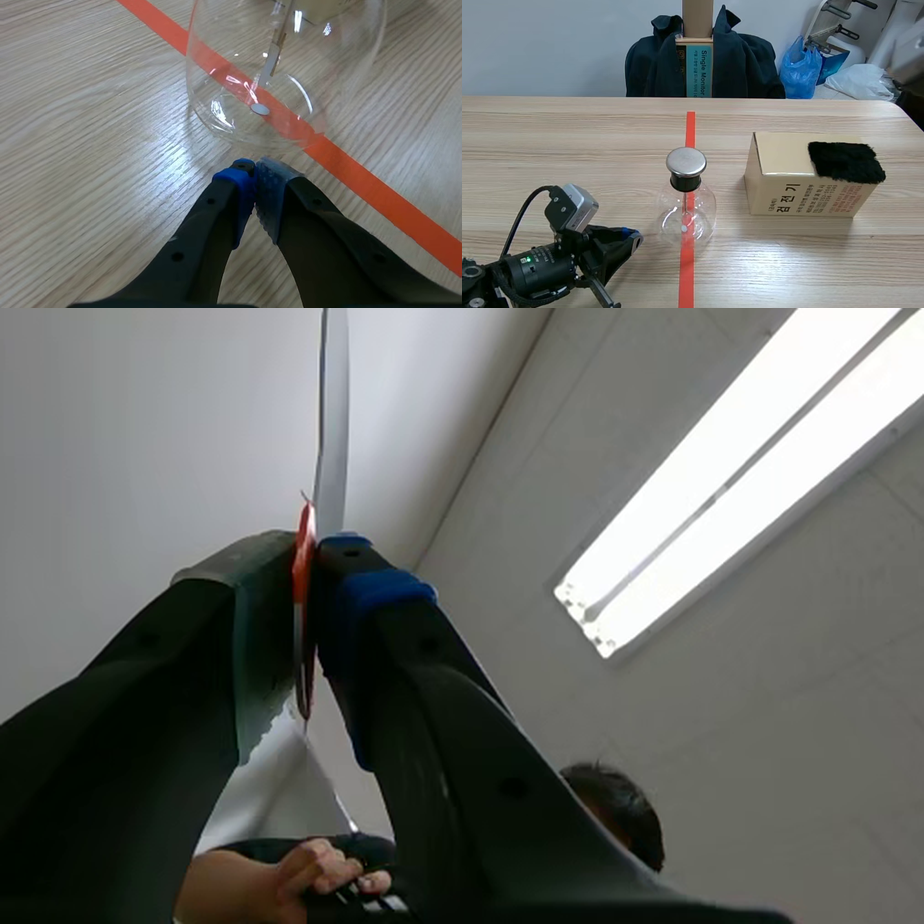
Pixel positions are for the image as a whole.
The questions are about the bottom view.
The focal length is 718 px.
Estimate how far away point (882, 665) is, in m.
1.46
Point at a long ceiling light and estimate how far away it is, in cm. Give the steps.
Pixel: (749, 454)
Opposite edges: (710, 408), (793, 502)
Apparent size = sqrt((793 - 710)^2 + (502 - 408)^2) = 125 px
Real size ≈ 26.5 cm
Distance from the camera = focal length * real size / apparent size = 718 * 26.5 / 125 = 152.2 cm
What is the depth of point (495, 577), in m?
2.32
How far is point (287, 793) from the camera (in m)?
2.79
